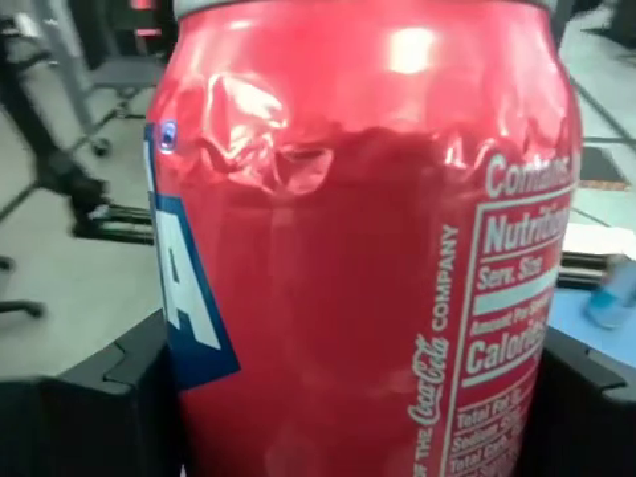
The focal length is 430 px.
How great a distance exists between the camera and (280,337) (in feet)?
0.200

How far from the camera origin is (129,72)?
8.559 ft

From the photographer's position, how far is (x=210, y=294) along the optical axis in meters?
0.064

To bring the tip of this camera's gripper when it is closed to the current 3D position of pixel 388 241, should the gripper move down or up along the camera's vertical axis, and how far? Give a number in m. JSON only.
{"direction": "up", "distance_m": 0.019}

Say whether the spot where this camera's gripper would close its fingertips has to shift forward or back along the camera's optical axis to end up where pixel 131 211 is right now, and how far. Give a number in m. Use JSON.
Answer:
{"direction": "forward", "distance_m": 0.724}

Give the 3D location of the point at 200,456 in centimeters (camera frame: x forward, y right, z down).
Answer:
(7.4, -2.1, 3.8)

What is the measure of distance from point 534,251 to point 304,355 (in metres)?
0.037

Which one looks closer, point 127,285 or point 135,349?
point 135,349

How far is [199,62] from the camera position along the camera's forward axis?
62 mm

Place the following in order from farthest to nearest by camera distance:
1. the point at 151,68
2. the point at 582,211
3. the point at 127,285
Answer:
the point at 151,68
the point at 582,211
the point at 127,285

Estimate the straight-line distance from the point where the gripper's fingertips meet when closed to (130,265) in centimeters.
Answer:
194.6

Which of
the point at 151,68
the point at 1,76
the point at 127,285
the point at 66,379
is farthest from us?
the point at 151,68

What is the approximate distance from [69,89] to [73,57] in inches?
8.34

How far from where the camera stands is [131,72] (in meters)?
2.609

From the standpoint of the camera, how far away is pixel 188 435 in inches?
2.97

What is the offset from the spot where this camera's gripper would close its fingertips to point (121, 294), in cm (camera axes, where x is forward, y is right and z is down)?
(162.2, -81.9, 21.4)

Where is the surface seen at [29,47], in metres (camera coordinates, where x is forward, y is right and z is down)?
(3.257, -2.270, -1.507)

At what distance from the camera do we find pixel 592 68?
3871mm

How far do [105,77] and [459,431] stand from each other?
117.32 inches

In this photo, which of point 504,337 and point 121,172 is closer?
point 504,337

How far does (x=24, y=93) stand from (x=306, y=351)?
761 millimetres

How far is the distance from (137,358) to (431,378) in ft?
0.150

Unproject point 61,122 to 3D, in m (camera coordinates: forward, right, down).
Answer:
(2.893, -1.784, -0.806)

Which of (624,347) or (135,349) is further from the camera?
(624,347)

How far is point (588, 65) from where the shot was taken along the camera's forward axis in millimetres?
3901

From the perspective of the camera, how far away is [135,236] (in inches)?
30.70

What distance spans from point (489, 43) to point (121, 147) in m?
3.035
